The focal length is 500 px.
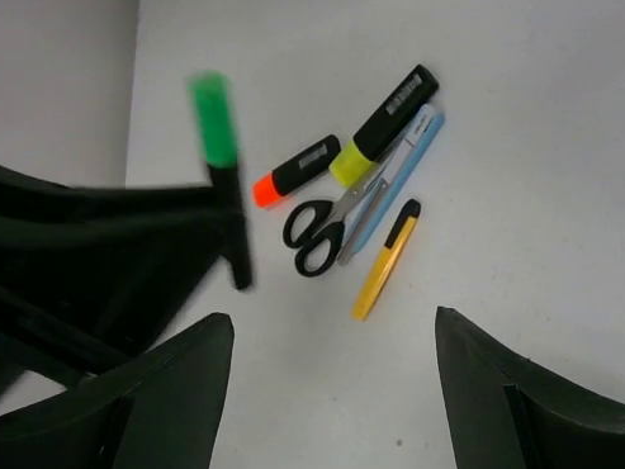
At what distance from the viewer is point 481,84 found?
318 millimetres

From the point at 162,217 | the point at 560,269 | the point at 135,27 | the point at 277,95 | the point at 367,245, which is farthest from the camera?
the point at 135,27

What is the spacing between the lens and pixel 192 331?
125mm

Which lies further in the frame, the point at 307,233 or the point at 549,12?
the point at 307,233

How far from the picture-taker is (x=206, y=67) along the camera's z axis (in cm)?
57.8

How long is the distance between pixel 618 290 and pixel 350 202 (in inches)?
8.06

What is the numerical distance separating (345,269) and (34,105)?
0.536 m

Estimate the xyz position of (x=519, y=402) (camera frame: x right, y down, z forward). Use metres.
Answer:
(0.033, 0.027, 0.077)

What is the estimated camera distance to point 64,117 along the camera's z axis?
28.58 inches

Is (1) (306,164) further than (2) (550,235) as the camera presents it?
Yes

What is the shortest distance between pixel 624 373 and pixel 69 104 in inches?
29.14

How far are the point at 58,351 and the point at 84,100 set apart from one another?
61.8cm

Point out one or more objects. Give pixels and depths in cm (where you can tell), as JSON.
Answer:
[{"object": "scissors", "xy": [321, 230], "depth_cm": 41.6}, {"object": "yellow band", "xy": [351, 165]}, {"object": "yellow stick", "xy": [384, 265], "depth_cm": 36.1}, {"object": "orange-tipped marker", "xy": [292, 174], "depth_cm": 43.1}, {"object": "silver-blue pen", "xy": [408, 161], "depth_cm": 34.7}]

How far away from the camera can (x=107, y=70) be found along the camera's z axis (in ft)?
2.486

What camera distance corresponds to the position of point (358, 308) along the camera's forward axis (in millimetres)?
381

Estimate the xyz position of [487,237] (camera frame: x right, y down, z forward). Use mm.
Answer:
(111, 2, 309)

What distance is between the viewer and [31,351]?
0.205 m

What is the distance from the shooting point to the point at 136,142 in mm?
715
